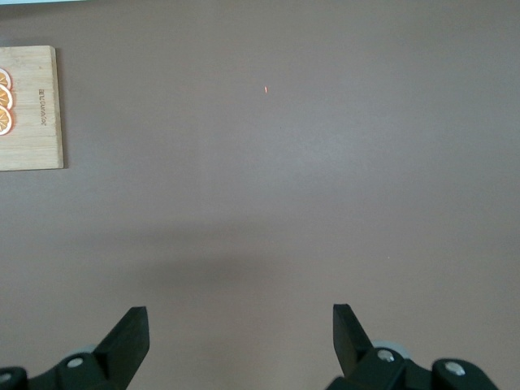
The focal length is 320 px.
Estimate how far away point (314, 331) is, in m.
0.643
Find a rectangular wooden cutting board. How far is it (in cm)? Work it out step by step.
Location: (31, 144)
Edge pixels: (31, 46), (31, 169)
Size in the image = 169 − 46 = 123 px
Physical size ≈ 23.8 cm
Depth = focal length × physical size ÷ size in the image = 320 × 23.8 ÷ 123 = 61.9 cm
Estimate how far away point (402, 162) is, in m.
0.614
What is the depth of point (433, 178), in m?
0.614
